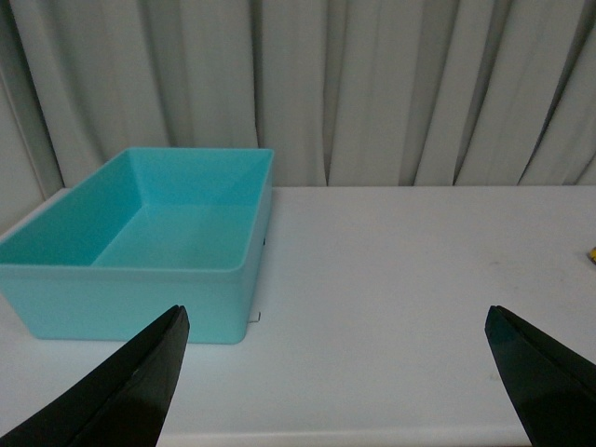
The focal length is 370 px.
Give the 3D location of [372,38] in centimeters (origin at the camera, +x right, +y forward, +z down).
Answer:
(11.0, 54.0, -27.8)

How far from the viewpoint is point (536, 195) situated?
72.5 centimetres

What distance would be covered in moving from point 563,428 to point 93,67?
2.234 feet

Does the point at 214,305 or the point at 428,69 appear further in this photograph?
the point at 428,69

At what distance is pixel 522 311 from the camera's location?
1.486 ft

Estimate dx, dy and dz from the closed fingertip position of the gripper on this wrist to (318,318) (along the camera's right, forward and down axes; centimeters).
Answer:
(1.5, 33.6, 8.4)

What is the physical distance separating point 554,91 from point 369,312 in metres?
0.479

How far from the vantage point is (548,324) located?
43.6 centimetres

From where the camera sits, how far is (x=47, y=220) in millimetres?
417

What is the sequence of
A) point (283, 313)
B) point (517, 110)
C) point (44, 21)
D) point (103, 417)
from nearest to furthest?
point (103, 417) → point (283, 313) → point (44, 21) → point (517, 110)

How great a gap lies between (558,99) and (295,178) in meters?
0.450

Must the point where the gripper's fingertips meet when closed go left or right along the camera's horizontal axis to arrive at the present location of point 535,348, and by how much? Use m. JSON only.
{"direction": "right", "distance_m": 0.044}

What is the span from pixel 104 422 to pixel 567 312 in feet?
1.764

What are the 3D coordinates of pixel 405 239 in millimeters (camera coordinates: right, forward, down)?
(170, 585, 17)

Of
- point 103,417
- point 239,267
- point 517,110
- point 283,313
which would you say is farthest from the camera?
point 517,110

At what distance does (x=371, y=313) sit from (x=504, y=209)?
15.55 inches

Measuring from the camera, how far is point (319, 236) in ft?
1.945

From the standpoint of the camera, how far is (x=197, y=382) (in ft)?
1.185

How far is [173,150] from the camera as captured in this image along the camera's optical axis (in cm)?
58.8

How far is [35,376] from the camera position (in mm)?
363

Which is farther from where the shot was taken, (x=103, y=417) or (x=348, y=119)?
(x=348, y=119)

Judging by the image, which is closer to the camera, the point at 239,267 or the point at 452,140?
the point at 239,267

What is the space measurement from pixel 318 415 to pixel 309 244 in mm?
276

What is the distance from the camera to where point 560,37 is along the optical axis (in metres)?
0.540

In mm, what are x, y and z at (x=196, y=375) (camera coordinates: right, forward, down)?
(-100, 367, 146)

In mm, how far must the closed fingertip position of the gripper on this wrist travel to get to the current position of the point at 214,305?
265

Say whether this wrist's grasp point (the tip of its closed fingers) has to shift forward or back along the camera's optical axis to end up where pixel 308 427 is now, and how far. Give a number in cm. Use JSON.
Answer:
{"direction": "forward", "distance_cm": 22.5}
